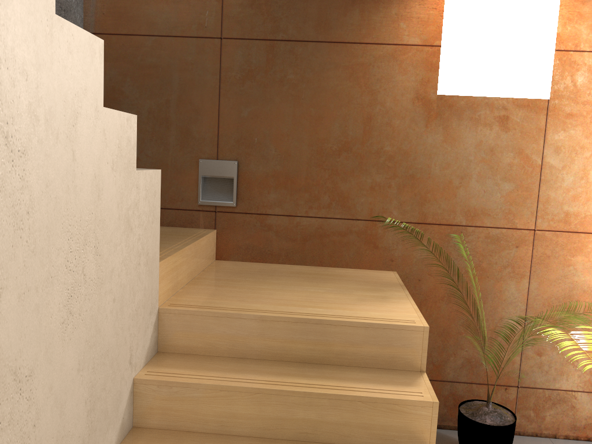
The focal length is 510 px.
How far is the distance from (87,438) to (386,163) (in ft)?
6.65

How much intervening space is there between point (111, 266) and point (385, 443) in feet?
3.55

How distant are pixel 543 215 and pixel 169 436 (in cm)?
225

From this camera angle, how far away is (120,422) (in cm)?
169

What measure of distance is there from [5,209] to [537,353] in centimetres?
285

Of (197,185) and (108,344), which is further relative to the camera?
(197,185)

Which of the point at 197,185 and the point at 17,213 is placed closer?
the point at 17,213

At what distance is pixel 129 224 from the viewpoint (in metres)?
1.67

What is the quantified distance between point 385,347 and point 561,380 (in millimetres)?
1592

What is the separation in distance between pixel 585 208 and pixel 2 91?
9.33 feet

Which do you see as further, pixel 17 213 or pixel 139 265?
pixel 139 265

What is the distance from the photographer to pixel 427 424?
1731mm

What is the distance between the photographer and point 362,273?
2.83 m

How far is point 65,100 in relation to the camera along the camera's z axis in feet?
4.03

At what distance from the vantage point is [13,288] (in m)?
1.07

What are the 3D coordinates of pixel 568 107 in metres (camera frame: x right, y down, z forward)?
(1.47, -0.62, 2.77)

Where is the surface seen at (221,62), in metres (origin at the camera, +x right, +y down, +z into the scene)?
(-0.42, -0.89, 2.87)

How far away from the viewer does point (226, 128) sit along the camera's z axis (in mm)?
2910

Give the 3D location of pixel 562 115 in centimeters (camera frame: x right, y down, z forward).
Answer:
(145, -58, 278)

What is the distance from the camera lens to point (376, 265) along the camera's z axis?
116 inches

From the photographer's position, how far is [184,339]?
6.62 feet

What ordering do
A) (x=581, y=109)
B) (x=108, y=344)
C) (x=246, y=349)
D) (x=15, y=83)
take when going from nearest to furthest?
(x=15, y=83) → (x=108, y=344) → (x=246, y=349) → (x=581, y=109)

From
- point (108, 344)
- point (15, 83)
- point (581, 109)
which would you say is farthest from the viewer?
point (581, 109)
